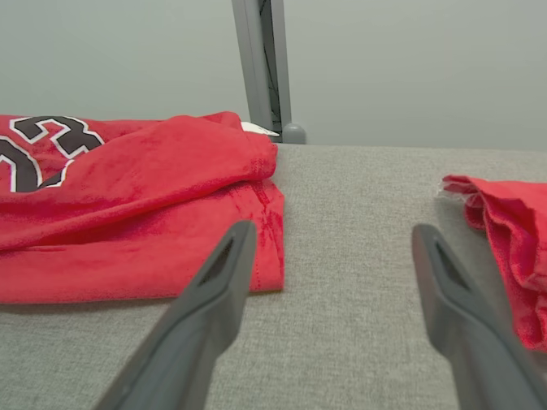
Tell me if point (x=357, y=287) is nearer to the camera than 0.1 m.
No.
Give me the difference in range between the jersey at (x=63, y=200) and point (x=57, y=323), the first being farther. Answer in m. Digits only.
0.041
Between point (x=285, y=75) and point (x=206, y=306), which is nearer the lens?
point (x=206, y=306)
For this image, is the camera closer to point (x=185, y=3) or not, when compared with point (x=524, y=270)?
No.
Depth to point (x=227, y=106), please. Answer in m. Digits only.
0.674
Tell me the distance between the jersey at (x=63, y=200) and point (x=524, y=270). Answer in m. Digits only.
0.260
